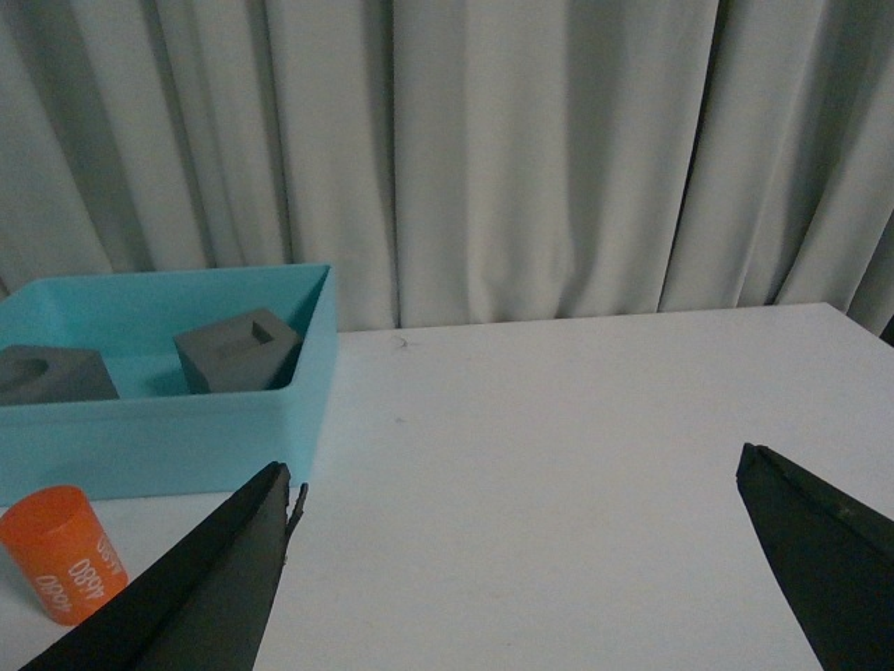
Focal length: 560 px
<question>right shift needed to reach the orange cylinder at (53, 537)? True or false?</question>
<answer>False.</answer>
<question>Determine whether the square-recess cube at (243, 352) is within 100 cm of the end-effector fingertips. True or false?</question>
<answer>True.</answer>
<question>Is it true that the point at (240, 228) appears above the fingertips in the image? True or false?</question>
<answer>True.</answer>
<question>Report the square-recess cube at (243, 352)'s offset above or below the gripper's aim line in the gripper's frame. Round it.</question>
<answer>Down by 18 cm.</answer>
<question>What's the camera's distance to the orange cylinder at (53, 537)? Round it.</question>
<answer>31 cm.</answer>
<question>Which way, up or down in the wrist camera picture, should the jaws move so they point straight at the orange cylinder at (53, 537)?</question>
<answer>Down.</answer>
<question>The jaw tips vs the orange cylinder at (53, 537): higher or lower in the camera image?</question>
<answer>Higher.</answer>
